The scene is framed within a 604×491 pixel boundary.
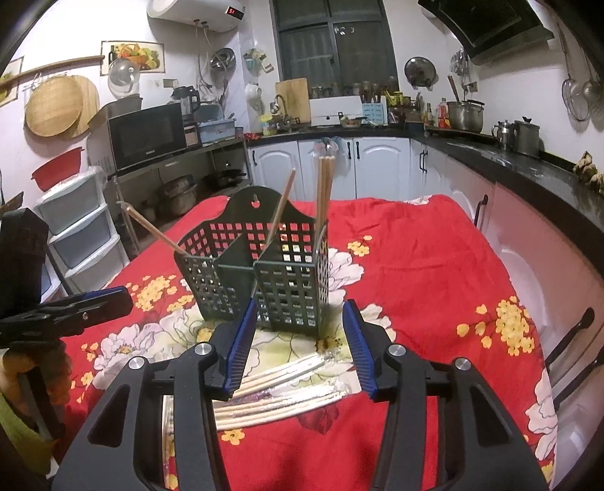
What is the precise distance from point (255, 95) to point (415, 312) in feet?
7.380

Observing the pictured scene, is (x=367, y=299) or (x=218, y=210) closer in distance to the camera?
(x=367, y=299)

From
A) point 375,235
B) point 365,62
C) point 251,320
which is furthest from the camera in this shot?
point 365,62

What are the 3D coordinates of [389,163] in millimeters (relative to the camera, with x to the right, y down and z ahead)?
(638, -604, 1500)

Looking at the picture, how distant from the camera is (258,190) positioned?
0.267 m

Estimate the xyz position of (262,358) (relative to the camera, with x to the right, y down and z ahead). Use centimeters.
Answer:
(-4.2, 12.5, 23.8)

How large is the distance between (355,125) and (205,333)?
6.365ft

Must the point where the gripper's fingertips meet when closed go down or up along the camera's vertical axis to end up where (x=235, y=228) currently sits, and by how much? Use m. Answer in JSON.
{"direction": "up", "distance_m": 0.062}

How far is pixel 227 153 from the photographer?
5.857 ft

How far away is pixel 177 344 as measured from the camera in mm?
260

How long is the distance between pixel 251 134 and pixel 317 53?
1.207 metres

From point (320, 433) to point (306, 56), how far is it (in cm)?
270.9

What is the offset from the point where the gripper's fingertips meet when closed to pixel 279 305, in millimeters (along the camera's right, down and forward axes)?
(-23, 27, 121)

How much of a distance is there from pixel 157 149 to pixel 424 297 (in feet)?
3.871

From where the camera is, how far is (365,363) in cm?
7.6

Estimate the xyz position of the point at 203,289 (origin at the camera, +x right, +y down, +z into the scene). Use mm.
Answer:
(-123, 53, 275)

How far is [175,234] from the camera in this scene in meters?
0.575

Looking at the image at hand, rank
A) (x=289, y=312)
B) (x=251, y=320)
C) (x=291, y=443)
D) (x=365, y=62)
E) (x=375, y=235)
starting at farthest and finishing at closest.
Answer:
(x=365, y=62) → (x=375, y=235) → (x=289, y=312) → (x=291, y=443) → (x=251, y=320)

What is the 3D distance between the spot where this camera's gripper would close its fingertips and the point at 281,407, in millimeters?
133

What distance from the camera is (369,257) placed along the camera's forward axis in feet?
1.248

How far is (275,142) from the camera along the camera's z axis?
166.7 centimetres

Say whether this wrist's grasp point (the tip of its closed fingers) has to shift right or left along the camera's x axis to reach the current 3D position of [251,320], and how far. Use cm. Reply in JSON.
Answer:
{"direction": "left", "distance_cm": 2.4}

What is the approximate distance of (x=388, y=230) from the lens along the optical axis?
438mm

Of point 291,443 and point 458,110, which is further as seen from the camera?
point 458,110

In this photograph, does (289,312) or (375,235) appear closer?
(289,312)

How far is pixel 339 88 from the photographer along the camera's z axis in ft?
5.947

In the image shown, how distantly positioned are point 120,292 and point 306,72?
251.9 centimetres
